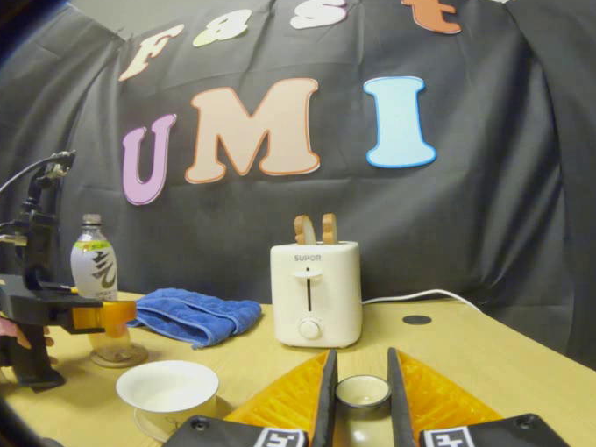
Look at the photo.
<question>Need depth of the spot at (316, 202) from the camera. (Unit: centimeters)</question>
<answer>73.3 cm</answer>
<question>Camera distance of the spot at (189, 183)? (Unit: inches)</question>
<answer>31.6 in</answer>
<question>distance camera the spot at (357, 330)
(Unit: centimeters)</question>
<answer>42.1 cm</answer>
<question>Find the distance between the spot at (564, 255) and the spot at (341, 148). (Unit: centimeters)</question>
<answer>68.4 cm</answer>
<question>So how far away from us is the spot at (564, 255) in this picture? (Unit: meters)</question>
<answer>0.471 m</answer>
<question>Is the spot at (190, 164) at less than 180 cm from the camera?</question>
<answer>yes</answer>
